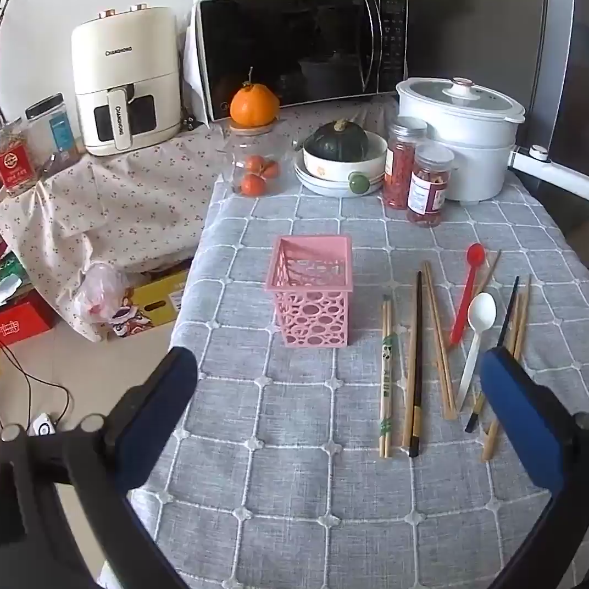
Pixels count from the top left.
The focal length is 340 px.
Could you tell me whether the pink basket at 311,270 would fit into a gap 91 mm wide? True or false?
true
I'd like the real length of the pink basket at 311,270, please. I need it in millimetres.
116 mm
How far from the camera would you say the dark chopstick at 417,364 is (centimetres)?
33.0 cm
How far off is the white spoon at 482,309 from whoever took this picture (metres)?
0.380 m
